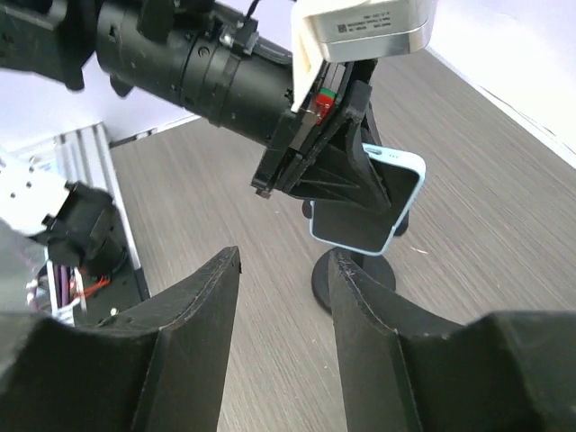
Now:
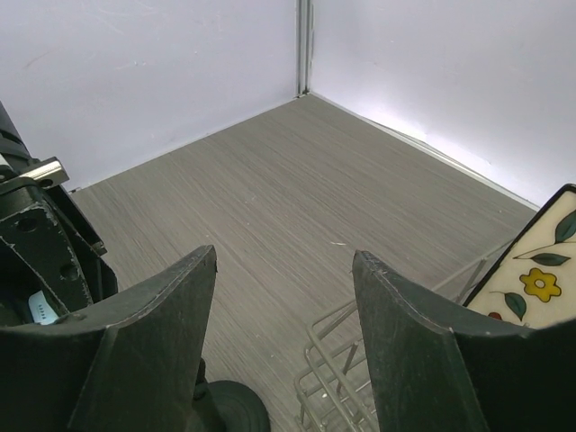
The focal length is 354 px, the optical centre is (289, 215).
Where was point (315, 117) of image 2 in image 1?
[419, 78]
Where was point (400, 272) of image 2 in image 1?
[486, 302]
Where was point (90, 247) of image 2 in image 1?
moved
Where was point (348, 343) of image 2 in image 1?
hidden
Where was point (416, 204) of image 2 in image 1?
[523, 218]
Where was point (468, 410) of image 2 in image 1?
on the gripper
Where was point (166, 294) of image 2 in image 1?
on the gripper
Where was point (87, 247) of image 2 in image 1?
moved
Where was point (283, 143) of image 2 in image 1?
[377, 109]
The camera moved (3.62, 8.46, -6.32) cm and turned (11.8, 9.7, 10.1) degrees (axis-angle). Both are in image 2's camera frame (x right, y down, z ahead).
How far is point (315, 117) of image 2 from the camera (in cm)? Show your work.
Match in image 1: (419, 78)
Lens distortion: small
Without the rotation = (419, 78) rotated by (-11.8, -9.7, -10.1) degrees = (332, 147)
Shift in y = 147 - 117 = 30 px
Pixels from centre = 147 - 215 = -68 px
Depth = (focal length * move down - pixels from centre * move ahead) / shift = (354 * 8.46 - (-68) * (-6.32)) / 30 = (2994.84 - 429.76) / 30 = 2565.08 / 30 = 85.5 cm
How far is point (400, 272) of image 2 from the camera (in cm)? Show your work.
Match in image 1: (486, 302)
Lens distortion: small
Without the rotation = (486, 302) rotated by (-11.8, -9.7, -10.1) degrees = (441, 342)
Shift in y = 342 - 272 = 70 px
Pixels from centre = 342 - 215 = 127 px
Depth = (focal length * move down - pixels from centre * move ahead) / shift = (354 * 8.46 - 127 * (-6.32)) / 70 = (2994.84 - (-802.64)) / 70 = 3797.48 / 70 = 54.2 cm
